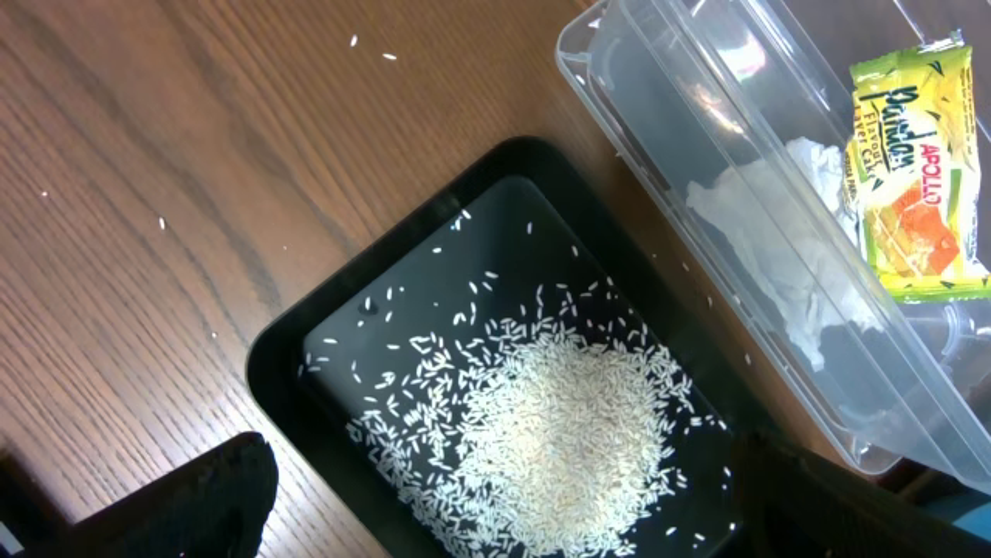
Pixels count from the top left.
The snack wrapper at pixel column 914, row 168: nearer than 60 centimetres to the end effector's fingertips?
yes
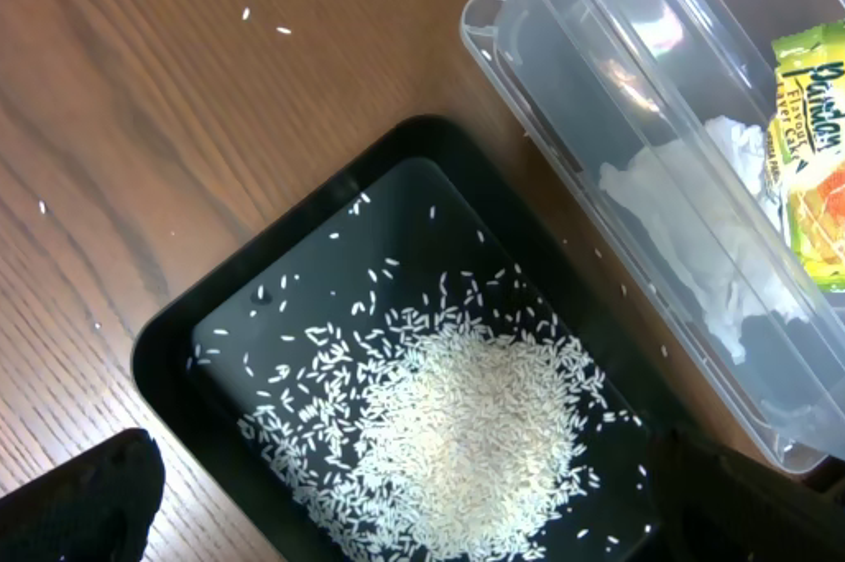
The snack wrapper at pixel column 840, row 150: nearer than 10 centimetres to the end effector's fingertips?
no
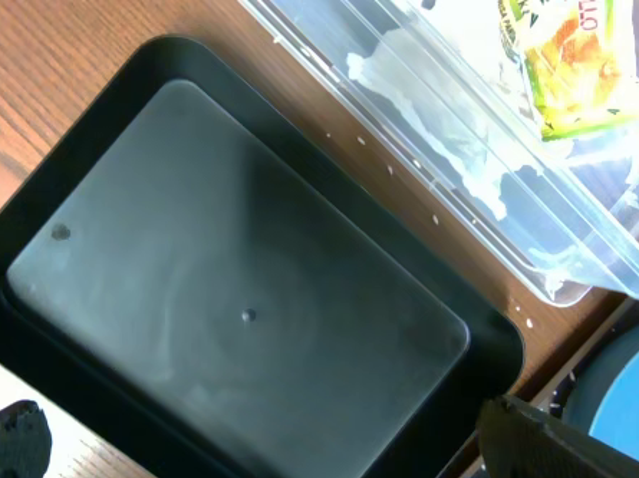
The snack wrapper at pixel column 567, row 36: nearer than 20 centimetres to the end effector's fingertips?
no
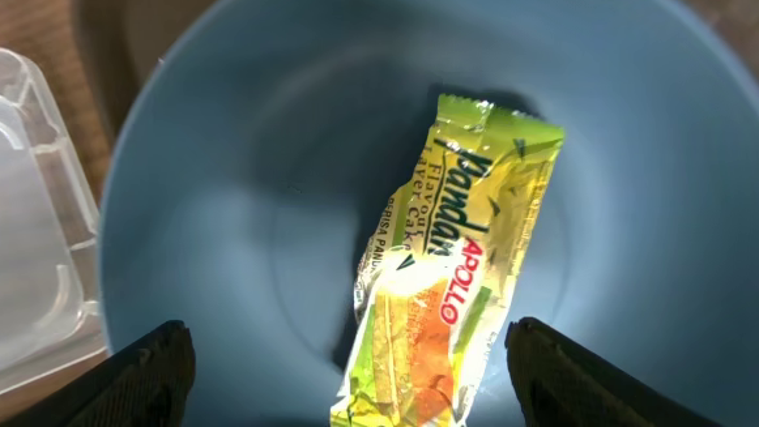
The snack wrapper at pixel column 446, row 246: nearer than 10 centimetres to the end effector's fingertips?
yes
